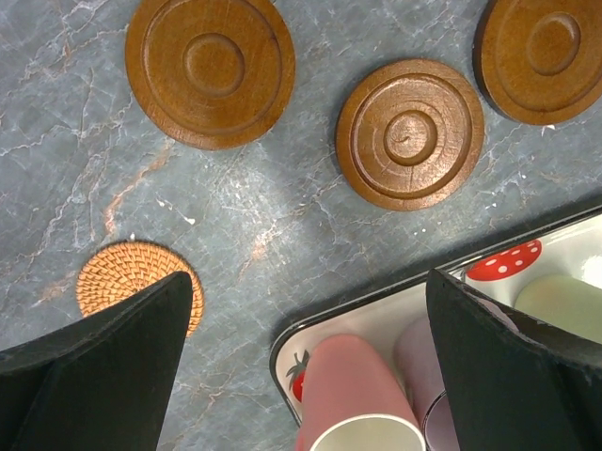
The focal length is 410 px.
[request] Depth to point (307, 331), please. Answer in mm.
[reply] 343
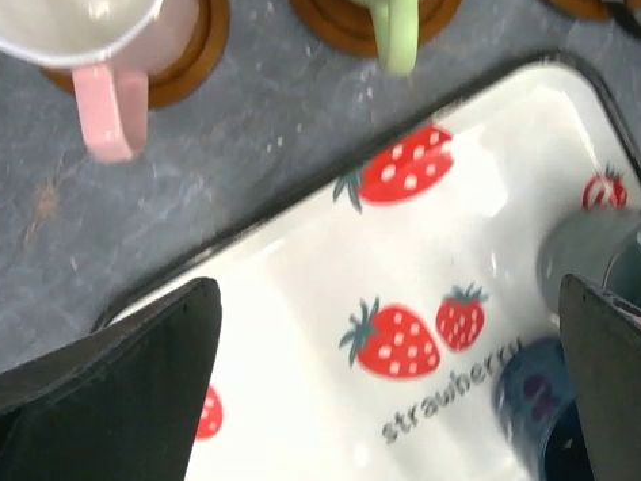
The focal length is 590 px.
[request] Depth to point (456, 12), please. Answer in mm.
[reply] 335
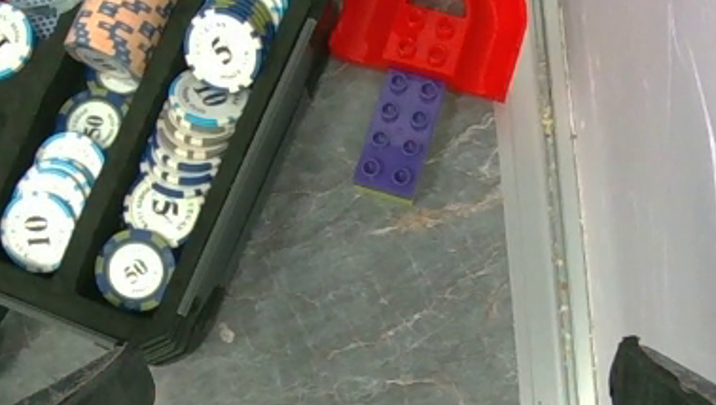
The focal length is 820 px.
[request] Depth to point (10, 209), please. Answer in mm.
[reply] 405
